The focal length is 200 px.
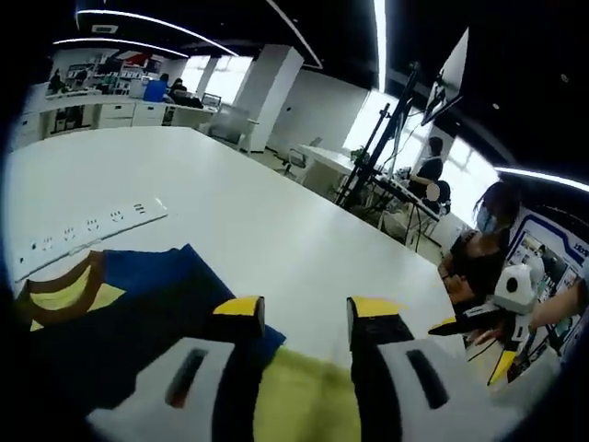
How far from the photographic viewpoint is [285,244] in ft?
0.994

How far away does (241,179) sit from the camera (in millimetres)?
454

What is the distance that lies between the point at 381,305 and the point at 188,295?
0.554 feet

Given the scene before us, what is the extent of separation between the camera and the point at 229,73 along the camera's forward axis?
4.043 m

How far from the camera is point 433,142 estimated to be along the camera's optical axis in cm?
176.5

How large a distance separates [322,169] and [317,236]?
189.9 centimetres

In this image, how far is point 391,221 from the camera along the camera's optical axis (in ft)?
5.455

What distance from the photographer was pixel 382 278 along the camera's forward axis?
33.2 centimetres

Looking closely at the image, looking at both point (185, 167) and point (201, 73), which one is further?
point (201, 73)

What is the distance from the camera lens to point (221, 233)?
257 millimetres

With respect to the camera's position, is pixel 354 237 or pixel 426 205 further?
pixel 426 205

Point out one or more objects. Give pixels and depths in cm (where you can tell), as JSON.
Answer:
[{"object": "white power strip", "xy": [93, 229]}, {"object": "garment", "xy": [152, 281], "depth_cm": 14.2}, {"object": "template", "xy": [304, 391]}, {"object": "brown collar", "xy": [57, 287]}]

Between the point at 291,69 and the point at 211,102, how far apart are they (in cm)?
189.0

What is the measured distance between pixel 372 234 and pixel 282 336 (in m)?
0.419

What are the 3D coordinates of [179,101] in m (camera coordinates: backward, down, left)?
(-1.721, -1.428, 1.544)

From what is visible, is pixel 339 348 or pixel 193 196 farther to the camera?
pixel 193 196

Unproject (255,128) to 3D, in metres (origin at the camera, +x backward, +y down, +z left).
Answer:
(-3.666, -1.843, 1.003)

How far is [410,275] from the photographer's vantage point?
0.390 metres
